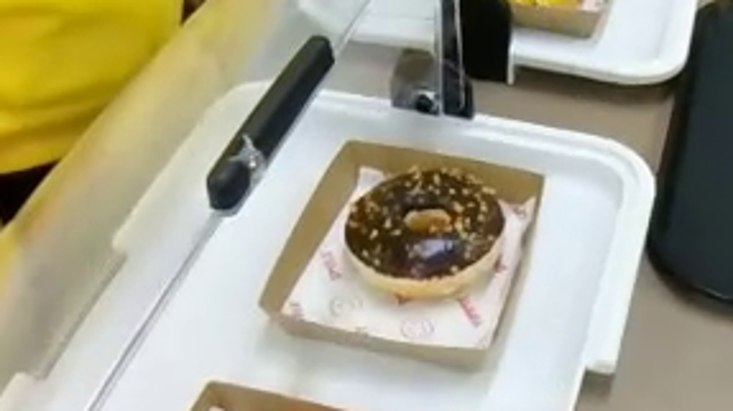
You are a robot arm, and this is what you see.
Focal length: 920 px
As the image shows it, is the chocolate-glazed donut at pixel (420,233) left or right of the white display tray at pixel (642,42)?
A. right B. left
B. left
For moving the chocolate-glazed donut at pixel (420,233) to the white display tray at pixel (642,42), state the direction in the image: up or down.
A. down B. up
B. up
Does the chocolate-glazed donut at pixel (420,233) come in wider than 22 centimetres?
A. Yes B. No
B. No
